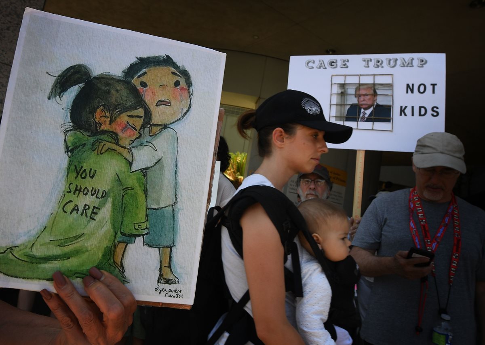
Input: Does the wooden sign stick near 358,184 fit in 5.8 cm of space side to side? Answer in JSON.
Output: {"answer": true}
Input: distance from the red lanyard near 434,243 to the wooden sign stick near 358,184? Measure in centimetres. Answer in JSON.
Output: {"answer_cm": 35.7}
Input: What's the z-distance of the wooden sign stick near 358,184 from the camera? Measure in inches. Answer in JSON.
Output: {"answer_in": 69.2}
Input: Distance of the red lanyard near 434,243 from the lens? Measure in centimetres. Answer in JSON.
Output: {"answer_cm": 154.0}
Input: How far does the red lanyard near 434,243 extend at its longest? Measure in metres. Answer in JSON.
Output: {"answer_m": 0.495}
